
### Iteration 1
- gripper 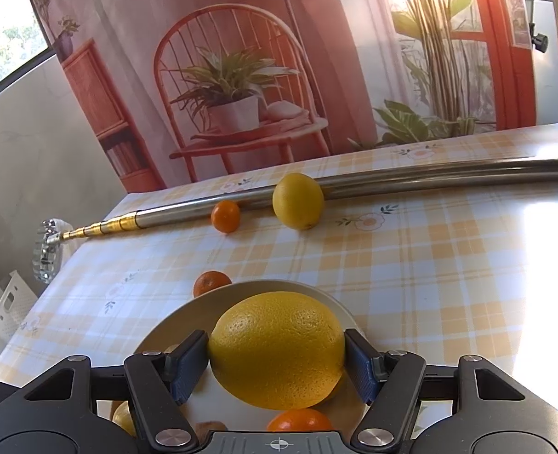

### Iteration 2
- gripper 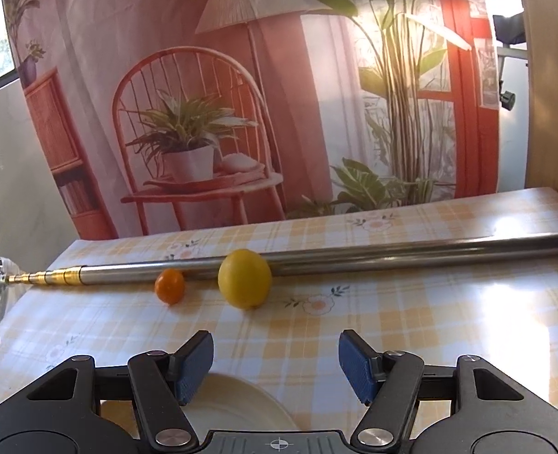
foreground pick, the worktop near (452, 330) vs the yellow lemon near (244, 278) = worktop
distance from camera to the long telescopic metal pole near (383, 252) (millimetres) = 348
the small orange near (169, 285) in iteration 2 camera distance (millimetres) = 372
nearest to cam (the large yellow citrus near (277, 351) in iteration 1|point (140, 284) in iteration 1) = large yellow citrus near (277, 351) in iteration 1
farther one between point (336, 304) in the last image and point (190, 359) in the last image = point (336, 304) in the last image
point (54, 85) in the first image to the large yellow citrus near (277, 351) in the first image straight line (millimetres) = 1385
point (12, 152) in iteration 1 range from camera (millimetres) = 1038
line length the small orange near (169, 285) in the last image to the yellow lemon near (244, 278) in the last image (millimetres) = 103
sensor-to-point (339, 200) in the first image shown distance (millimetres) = 399
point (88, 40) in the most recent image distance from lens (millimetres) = 680
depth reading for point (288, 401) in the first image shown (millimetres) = 112
